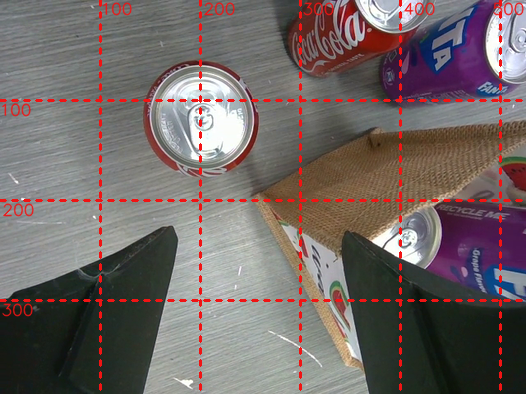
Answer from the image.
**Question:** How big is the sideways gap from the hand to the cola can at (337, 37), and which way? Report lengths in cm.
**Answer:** To line the gripper up with the cola can at (337, 37), it needs to move 4.8cm right.

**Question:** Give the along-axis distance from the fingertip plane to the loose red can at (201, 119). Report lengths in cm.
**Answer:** In the pointing direction, the distance still to close between the jaws and the loose red can at (201, 119) is 5.7cm.

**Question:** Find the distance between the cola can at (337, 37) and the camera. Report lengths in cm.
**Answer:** The cola can at (337, 37) sits 19.9cm from the camera.

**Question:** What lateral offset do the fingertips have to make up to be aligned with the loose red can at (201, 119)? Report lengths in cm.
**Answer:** To be in line with the loose red can at (201, 119), the fingertips should slide 3.0cm left.

